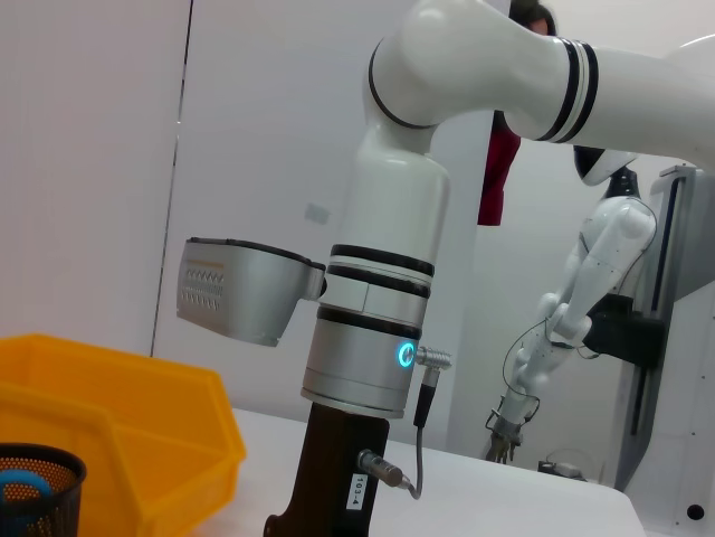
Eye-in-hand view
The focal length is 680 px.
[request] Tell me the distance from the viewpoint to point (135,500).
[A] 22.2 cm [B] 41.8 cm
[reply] [B] 41.8 cm
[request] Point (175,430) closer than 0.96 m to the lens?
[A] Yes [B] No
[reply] [A] Yes
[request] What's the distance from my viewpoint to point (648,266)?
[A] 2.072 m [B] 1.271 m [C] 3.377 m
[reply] [A] 2.072 m
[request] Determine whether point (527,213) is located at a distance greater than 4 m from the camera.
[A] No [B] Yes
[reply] [A] No
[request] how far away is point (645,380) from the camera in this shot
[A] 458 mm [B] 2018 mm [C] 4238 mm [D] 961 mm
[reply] [B] 2018 mm
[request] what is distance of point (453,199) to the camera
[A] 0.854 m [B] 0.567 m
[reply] [A] 0.854 m
